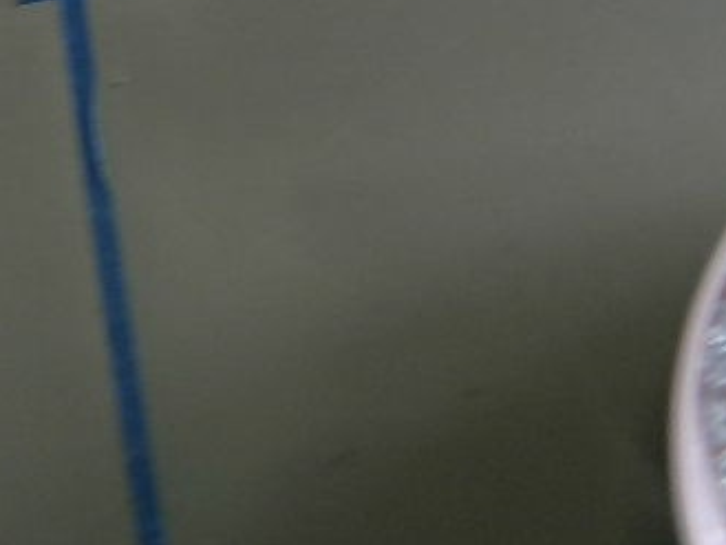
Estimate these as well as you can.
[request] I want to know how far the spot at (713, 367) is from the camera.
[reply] Roughly 27.2 cm.
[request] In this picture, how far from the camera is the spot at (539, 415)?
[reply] Roughly 33.1 cm.
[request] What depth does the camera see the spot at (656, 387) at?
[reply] Roughly 32.4 cm.
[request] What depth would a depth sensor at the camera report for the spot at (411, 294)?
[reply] Roughly 33.3 cm.
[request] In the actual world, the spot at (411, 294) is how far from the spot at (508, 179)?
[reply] Roughly 4.8 cm.
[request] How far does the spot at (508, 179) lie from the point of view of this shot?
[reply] Roughly 32.5 cm.
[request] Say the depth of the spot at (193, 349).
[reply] Roughly 34.6 cm.
